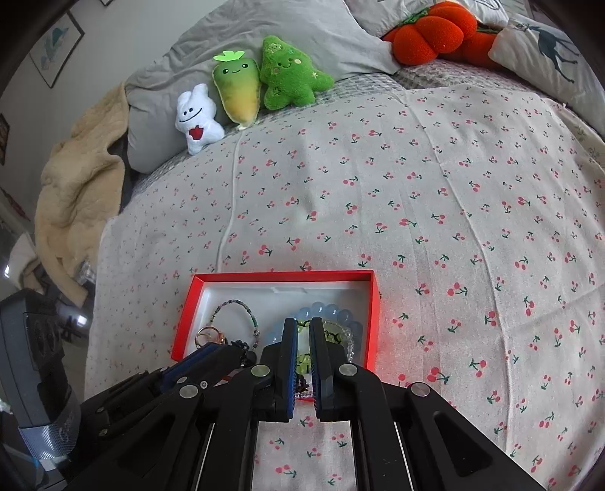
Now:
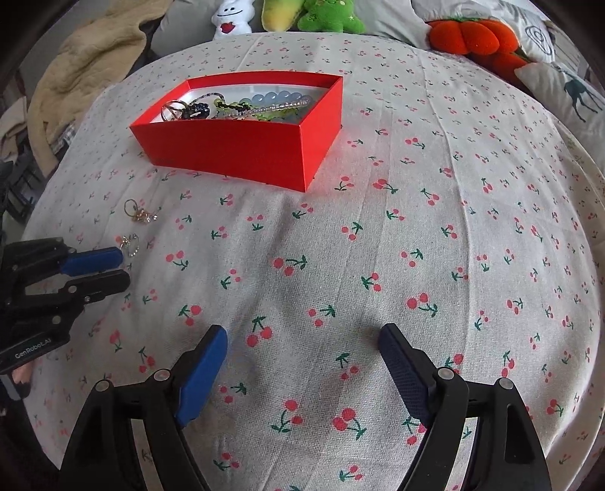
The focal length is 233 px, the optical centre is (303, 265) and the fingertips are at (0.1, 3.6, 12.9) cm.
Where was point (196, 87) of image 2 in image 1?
[210, 281]
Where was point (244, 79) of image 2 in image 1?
[260, 278]
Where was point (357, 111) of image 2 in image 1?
[389, 264]
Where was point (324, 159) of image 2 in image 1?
[377, 356]
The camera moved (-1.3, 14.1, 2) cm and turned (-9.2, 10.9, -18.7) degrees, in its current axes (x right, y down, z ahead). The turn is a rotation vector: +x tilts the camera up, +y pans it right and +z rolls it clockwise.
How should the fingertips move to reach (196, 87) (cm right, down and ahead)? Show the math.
In image 1: (210, 281)
Lens distortion: too large to triangulate
Depth by eye ≈ 18.1 cm
Right of the camera ≈ -11.9 cm
Down from the camera ≈ -19.8 cm
Offset = (right, down, depth) − fingertips = (-11.9, -19.8, 18.1) − (0.1, 3.6, 12.9) = (-12.0, -23.4, 5.2) cm
If I closed now, would that point be between the fingertips? no
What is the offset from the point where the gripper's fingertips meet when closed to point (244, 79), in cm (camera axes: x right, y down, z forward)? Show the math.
In image 1: (260, 278)
Lens distortion: too large to triangulate
Depth by eye ≈ 16.6 cm
Right of the camera ≈ -5.7 cm
Down from the camera ≈ -17.9 cm
Offset = (right, down, depth) − fingertips = (-5.7, -17.9, 16.6) − (0.1, 3.6, 12.9) = (-5.8, -21.5, 3.7) cm
If I closed now, would that point be between the fingertips? no
